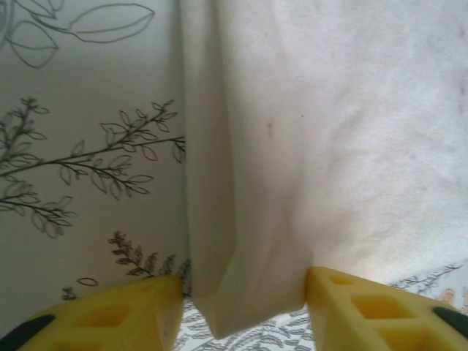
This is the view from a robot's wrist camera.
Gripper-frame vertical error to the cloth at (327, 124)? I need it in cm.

up by 4.6 cm

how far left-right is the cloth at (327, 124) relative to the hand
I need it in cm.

right by 2.8 cm

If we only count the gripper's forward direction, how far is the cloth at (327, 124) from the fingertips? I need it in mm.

23 mm

